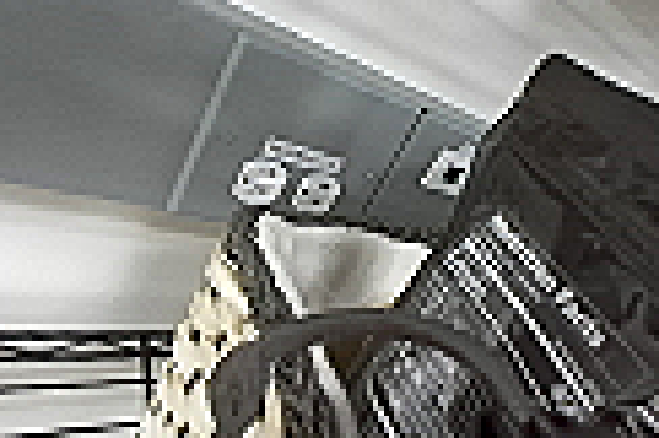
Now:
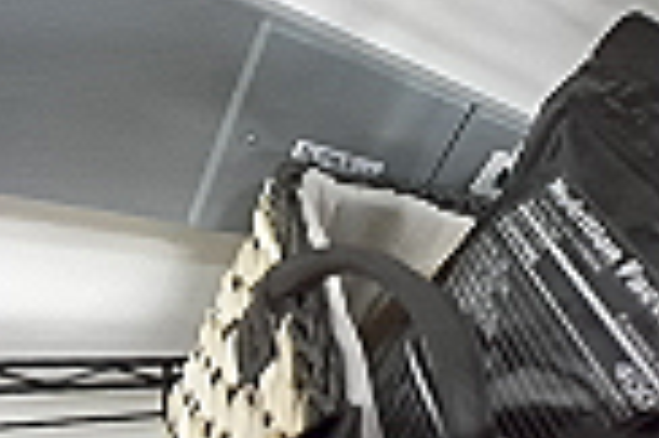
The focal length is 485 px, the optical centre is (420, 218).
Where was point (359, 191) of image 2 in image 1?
moved
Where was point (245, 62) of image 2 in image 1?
[223, 70]
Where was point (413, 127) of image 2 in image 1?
[371, 127]
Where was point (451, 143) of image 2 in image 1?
[402, 143]
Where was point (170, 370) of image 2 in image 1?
[147, 343]
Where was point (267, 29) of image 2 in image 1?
[243, 42]
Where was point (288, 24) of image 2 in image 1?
[261, 35]
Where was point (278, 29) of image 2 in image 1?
[252, 41]
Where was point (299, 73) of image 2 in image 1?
[271, 79]
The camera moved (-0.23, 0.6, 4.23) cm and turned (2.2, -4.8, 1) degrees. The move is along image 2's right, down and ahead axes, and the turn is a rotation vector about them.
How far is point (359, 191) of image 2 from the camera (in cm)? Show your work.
In image 1: it moved, so can't triangulate
Estimated depth ≈ 26.5 cm
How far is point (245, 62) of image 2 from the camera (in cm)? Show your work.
In image 1: (223, 70)
Lens distortion: small
Without the rotation = (223, 70) rotated by (-2.2, 4.8, -1) degrees = (268, 97)
Disparity in y = 97 − 62 = 35 px
Pixels from centre = 97 − 218 = -121 px
Depth = (focal length × move down − pixels from centre × move ahead) ÷ disparity = (485 × 0.6 − (-121) × 4.23) ÷ 35 = (291 − (-511.83)) ÷ 35 = 802.83 ÷ 35 = 22.9 cm
